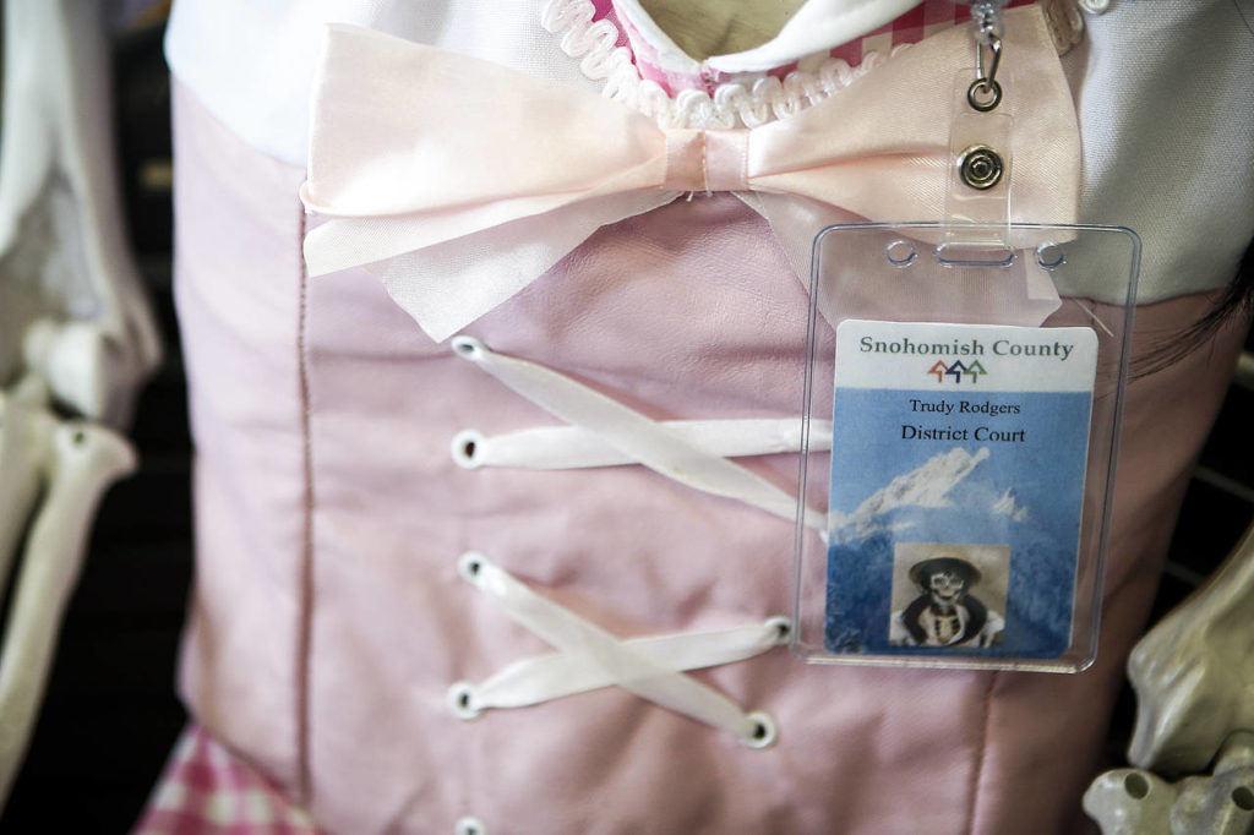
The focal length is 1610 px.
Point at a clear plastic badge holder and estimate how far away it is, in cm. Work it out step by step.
Location: (958, 441)
Edges: (932, 664), (988, 227)
Apparent size = sqrt((988 - 932)^2 + (664 - 227)^2) = 441 px
True size: about 11.2 cm
Depth = focal length * true size / apparent size = 1610 * 11.2 / 441 = 40.9 cm
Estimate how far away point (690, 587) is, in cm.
44.9
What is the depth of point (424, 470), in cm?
45.6
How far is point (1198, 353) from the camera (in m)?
0.426
